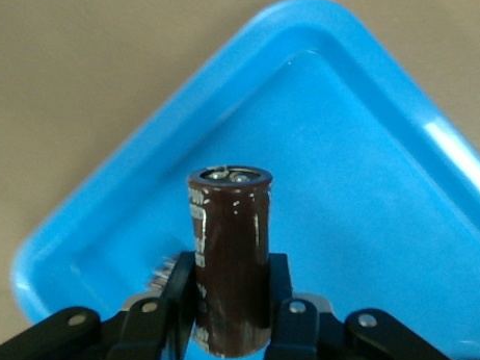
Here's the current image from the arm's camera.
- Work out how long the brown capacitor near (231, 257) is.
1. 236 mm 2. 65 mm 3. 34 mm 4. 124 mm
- 2. 65 mm
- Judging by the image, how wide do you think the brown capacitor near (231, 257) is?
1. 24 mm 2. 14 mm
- 1. 24 mm
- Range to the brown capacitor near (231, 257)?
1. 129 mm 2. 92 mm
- 1. 129 mm
